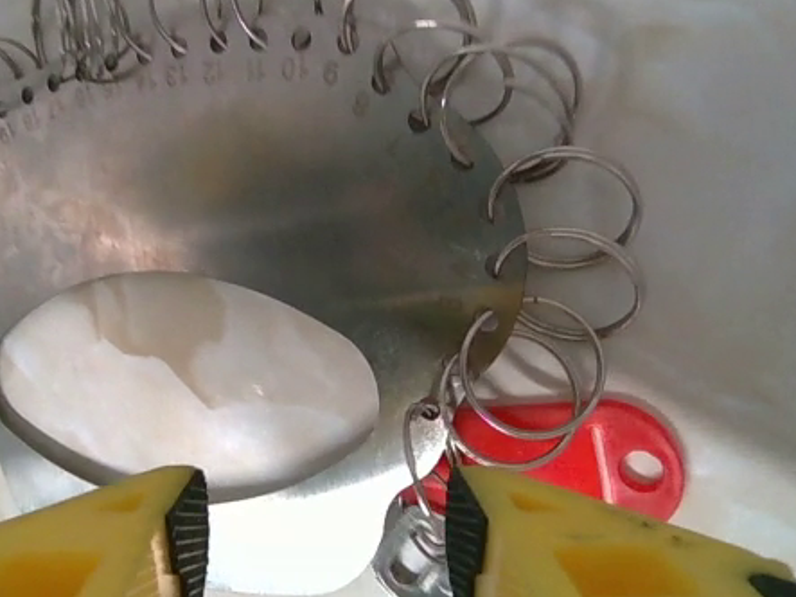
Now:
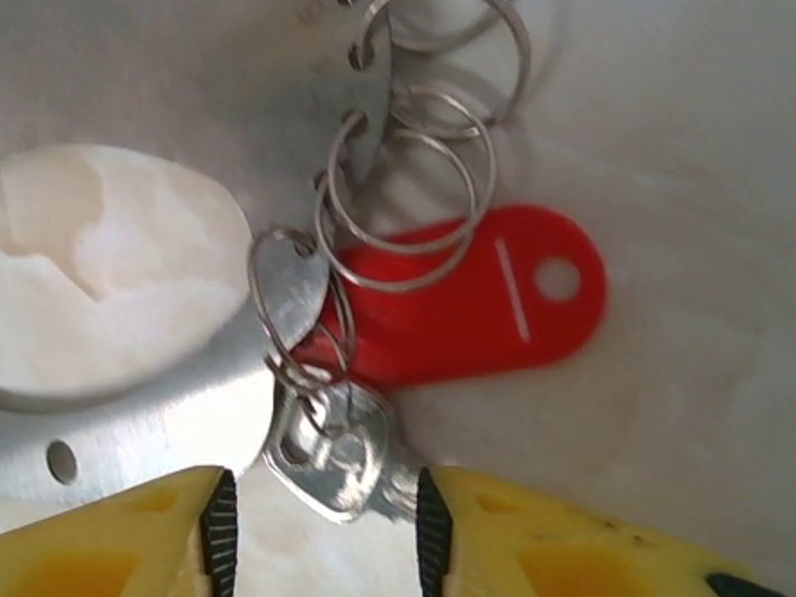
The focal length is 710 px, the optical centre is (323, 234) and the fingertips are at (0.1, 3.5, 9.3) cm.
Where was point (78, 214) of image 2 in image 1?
[198, 331]
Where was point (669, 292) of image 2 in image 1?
[738, 489]
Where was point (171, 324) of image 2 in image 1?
[281, 439]
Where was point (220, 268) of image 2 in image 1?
[333, 402]
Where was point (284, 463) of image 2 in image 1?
[392, 580]
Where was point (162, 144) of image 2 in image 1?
[293, 295]
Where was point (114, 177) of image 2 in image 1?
[238, 307]
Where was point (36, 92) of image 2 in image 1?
[172, 224]
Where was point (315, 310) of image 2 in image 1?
[430, 461]
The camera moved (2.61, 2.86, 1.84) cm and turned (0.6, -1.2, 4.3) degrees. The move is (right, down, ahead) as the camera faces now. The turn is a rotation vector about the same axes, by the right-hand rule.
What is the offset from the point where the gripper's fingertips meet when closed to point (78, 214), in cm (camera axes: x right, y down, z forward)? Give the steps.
Same point in image 1: (198, 331)
Lens distortion: small
Corrected for the turn = (198, 331) rotated by (-0.6, 1.2, -4.3) degrees = (221, 347)
Parallax in x = 221 - 78 = 143 px
Pixels from centre = 221 - 323 = -102 px
Depth = (focal length × move right - pixels from centre × move ahead) / parallax = (710 × 2.61 - (-102) × 1.84) / 143 = (1853.1 - (-187.68)) / 143 = 2040.78 / 143 = 14.3 cm
Right of the camera = (x - centre x) × depth / focal length = (78 - 323) × 14.3 / 710 = -4.9 cm
Down from the camera = (y - centre y) × depth / focal length = (214 - 234) × 14.3 / 710 = -0.4 cm
From the fingertips = (right, down, depth) - fingertips = (-4.9, -0.4, 14.3) - (0.1, 3.5, 9.3) = (-5.0, -3.9, 5.0) cm
Between the fingers? no
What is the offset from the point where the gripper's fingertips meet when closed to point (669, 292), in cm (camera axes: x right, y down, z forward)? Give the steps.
Same point in image 1: (738, 489)
Lens distortion: small
Corrected for the turn = (738, 489) rotated by (-0.6, 1.2, -4.3) degrees = (778, 468)
Parallax in y = 468 - 292 = 176 px
Pixels from centre = 468 - 234 = 234 px
Depth = (focal length × move down - pixels from centre × move ahead) / parallax = (710 × 2.86 - 234 × 1.84) / 176 = (2030.6 - 430.56) / 176 = 1600.04 / 176 = 9.1 cm
Right of the camera = (x - centre x) × depth / focal length = (669 - 323) × 9.1 / 710 = 4.4 cm
Down from the camera = (y - centre y) × depth / focal length = (292 - 234) × 9.1 / 710 = 0.7 cm
From the fingertips = (right, down, depth) - fingertips = (4.4, 0.7, 9.1) - (0.1, 3.5, 9.3) = (4.3, -2.8, -0.2) cm
Between the fingers? no
